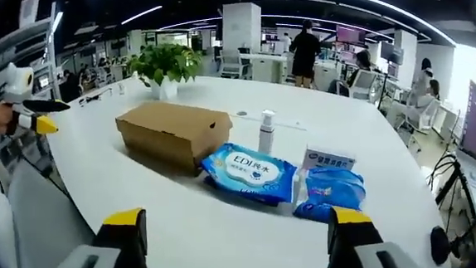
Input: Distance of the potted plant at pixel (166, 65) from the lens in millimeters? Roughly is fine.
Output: I'd say 730 mm.
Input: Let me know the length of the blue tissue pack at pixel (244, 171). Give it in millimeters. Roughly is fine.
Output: I'd guess 175 mm.
